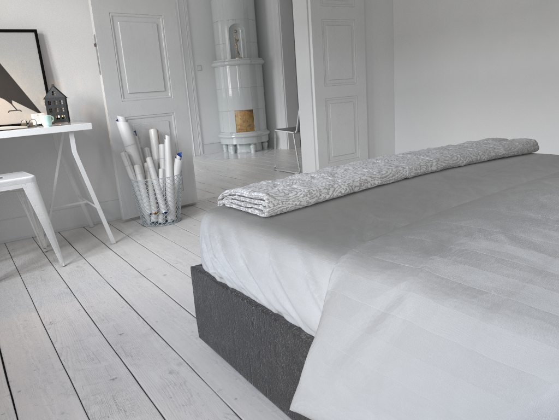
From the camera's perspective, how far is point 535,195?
1160 mm

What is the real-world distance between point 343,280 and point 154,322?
1.22m

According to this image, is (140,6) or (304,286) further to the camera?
(140,6)

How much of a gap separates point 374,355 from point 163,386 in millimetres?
924

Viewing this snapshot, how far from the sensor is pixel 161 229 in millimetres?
3395

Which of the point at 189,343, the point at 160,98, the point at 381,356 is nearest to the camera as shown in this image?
the point at 381,356

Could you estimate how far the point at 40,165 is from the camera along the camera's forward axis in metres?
3.40

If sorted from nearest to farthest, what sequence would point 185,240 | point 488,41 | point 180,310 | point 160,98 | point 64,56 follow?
point 180,310
point 185,240
point 64,56
point 160,98
point 488,41

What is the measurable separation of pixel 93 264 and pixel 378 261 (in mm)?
2181

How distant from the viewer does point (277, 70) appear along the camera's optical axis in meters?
7.10

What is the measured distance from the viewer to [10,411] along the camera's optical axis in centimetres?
148

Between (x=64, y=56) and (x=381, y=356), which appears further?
(x=64, y=56)

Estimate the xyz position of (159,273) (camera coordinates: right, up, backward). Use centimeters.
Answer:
(-64, -34, -255)

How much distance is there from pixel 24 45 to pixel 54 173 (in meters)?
0.87

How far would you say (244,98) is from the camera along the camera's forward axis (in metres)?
6.97

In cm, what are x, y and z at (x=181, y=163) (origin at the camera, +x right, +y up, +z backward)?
(-72, 33, -356)

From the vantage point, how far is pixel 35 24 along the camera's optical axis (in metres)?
3.25

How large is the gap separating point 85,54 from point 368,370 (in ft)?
10.9

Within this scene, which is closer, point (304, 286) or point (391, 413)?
point (391, 413)

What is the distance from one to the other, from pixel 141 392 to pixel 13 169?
2415mm

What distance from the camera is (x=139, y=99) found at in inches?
142

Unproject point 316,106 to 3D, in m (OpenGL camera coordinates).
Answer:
(0.36, 0.97, -4.60)

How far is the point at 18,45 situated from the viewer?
3167 millimetres
